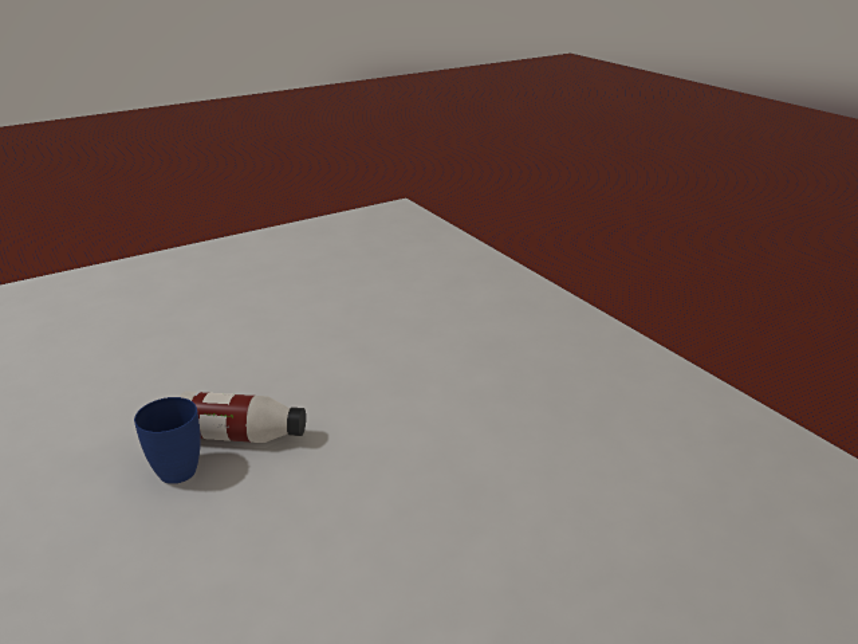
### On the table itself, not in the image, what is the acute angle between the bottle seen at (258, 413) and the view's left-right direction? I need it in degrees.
6 degrees

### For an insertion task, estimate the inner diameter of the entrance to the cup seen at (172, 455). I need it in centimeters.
5.7 cm

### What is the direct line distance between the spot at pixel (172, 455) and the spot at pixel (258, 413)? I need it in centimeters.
9.7 cm

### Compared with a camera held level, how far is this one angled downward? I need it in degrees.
29 degrees

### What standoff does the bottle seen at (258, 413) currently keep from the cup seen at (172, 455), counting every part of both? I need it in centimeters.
1.3 cm

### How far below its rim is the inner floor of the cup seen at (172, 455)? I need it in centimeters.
6.8 cm

